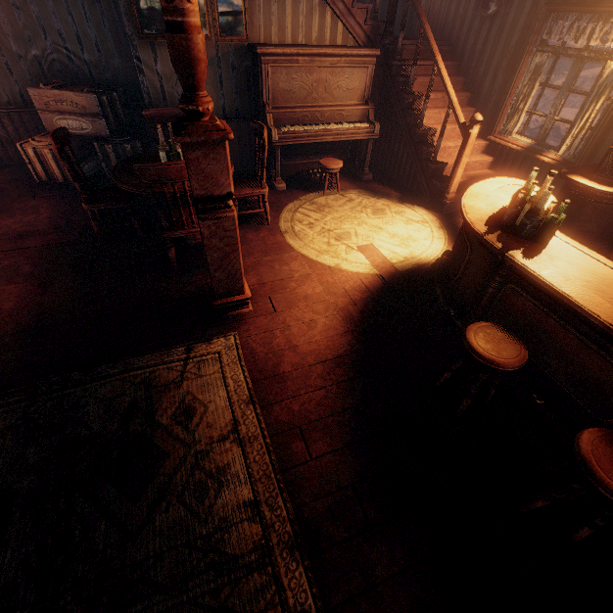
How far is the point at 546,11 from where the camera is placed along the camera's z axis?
4.20m

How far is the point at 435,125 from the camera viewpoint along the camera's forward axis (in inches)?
206

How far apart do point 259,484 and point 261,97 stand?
524cm

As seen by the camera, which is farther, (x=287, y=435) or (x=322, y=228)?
(x=322, y=228)

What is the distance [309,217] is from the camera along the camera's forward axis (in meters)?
4.67

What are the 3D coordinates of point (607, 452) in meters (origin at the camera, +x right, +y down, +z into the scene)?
(1.53, 0.75, 1.59)

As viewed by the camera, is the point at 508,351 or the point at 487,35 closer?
the point at 508,351

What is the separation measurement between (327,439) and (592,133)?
505 cm

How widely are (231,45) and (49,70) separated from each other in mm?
3081

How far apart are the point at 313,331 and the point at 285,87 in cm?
407

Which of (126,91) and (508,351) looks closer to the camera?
(508,351)

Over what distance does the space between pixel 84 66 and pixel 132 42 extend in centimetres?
160

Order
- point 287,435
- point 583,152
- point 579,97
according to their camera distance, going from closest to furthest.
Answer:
point 287,435 < point 583,152 < point 579,97

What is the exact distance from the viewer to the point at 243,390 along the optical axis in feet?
8.28

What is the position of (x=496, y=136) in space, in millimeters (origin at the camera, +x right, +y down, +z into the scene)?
(3157, -2812, 5198)

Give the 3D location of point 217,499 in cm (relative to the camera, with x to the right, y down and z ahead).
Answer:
(-55, 120, 194)

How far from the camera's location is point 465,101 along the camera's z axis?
5565mm

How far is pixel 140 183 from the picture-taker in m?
3.43

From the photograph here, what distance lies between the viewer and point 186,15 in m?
1.72

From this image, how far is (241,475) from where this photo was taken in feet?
6.72

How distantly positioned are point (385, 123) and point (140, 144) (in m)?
4.33

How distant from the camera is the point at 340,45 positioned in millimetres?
5176

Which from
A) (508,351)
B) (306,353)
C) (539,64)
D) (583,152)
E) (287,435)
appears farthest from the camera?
(539,64)
